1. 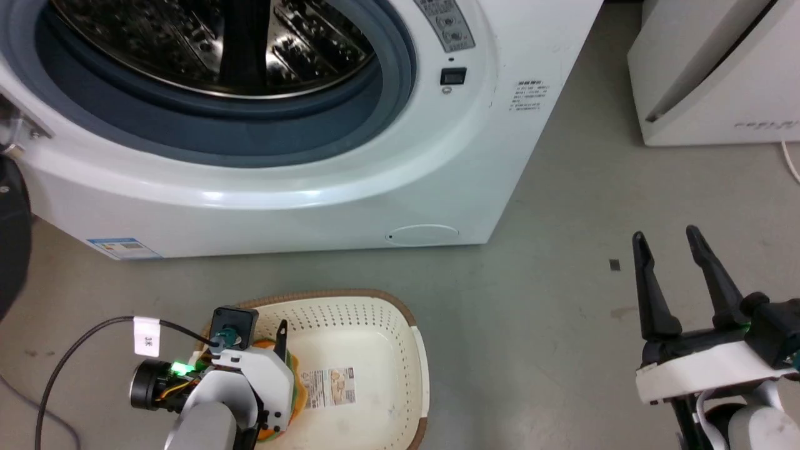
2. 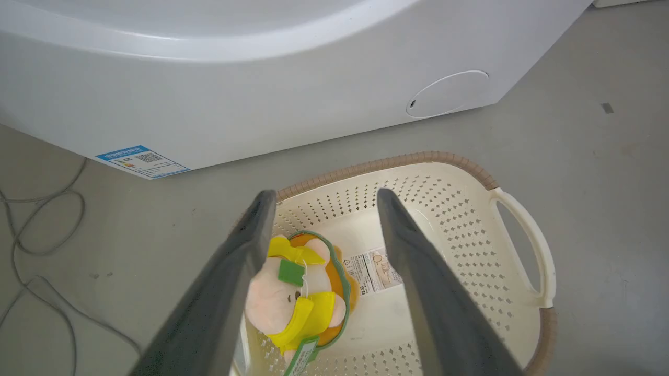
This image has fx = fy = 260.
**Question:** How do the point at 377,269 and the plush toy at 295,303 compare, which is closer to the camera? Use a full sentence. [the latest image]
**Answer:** Of the point at 377,269 and the plush toy at 295,303, the camera is closer to the plush toy at 295,303.

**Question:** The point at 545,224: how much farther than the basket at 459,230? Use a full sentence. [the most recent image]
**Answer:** The camera's distance to the point at 545,224 is greater than its distance to the basket at 459,230 by 0.053 meters.

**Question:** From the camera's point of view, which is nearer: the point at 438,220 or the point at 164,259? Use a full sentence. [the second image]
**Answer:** Between the point at 164,259 and the point at 438,220, the nearer to the camera turns out to be the point at 438,220.

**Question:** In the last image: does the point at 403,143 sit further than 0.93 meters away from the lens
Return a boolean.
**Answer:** False

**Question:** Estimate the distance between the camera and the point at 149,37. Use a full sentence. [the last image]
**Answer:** The camera sees the point at 149,37 at a depth of 0.207 meters.

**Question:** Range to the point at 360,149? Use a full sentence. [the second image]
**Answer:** The photo places the point at 360,149 at a depth of 0.448 meters.

